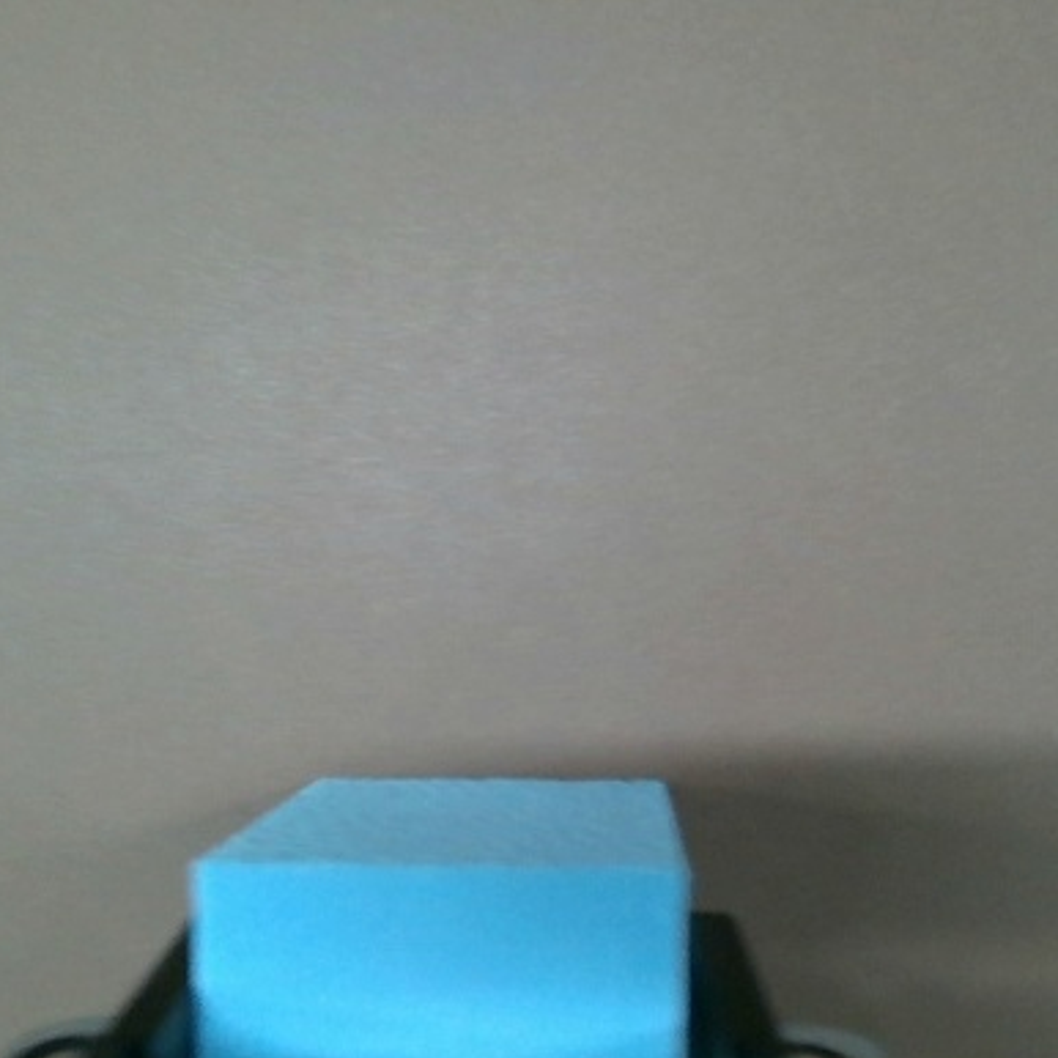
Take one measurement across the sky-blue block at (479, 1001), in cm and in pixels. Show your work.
Real size ~ 5.7 cm
Opposite edges: (195, 1001), (686, 1001)
Size in the image = 686 - 195 = 491 px
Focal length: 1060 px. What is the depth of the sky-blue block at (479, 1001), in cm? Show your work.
Depth = focal length * real size / size in the image = 1060 * 5.7 / 491 = 12.3 cm
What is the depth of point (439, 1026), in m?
0.122
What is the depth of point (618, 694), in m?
0.181
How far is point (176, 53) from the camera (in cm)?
18.9
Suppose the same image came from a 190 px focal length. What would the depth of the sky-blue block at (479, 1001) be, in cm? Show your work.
Depth = focal length * real size / size in the image = 190 * 5.7 / 491 = 2.2 cm
